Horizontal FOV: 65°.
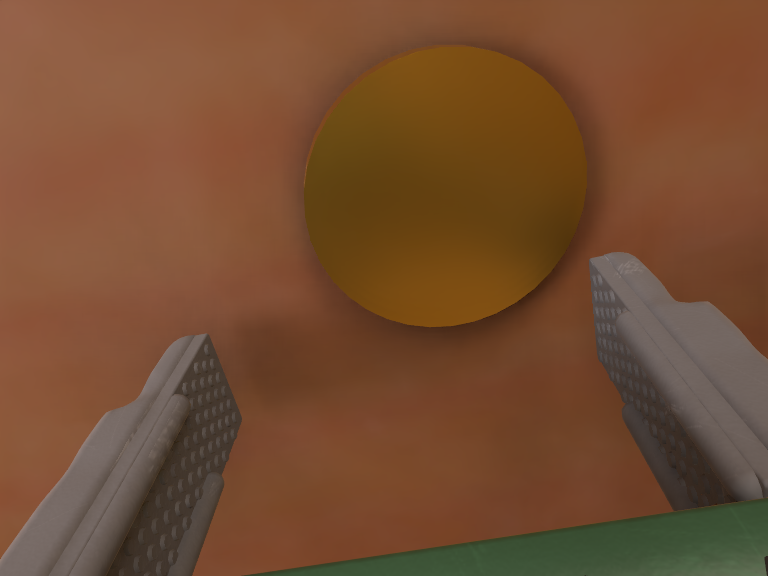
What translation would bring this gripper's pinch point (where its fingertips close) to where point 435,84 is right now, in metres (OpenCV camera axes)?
(0.007, -0.061, -0.015)

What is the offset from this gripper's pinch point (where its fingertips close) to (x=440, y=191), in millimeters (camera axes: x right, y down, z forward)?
(9, -38, -4)

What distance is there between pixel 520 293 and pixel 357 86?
70mm

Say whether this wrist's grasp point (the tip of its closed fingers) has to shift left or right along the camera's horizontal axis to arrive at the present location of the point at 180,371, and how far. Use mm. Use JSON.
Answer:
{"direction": "left", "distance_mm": 51}

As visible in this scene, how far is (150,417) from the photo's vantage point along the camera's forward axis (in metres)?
0.12

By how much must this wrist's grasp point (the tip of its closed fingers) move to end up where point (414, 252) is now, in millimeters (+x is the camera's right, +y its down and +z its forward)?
(3, -23, 2)

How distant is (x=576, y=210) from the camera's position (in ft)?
0.51

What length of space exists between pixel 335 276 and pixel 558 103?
6.9 centimetres

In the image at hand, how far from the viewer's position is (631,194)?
16.4cm

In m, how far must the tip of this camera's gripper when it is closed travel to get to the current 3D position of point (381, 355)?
0.03

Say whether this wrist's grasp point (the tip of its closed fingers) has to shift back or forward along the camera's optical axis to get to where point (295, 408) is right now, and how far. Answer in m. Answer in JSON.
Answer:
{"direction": "forward", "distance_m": 0.028}

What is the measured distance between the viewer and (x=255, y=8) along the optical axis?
0.13 metres

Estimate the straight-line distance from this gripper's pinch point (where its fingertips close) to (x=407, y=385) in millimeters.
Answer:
33

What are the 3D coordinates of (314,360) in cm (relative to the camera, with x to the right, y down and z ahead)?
(-2.0, 2.1, 17.4)

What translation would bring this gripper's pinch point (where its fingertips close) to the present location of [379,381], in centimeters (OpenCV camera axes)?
(-0.6, 1.4, 2.7)

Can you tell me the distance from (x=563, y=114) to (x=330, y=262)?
2.66 inches

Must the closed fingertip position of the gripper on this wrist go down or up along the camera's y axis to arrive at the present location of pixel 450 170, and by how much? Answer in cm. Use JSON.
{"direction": "up", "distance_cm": 4.3}

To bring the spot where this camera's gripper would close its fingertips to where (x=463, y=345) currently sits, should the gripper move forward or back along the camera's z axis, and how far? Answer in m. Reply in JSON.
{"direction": "forward", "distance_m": 0.026}

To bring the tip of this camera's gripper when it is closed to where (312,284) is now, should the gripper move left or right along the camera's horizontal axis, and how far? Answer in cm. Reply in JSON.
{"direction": "left", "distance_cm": 2.5}

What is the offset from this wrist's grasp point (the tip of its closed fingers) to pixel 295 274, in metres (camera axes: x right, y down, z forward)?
(-0.029, -0.018, 0.009)
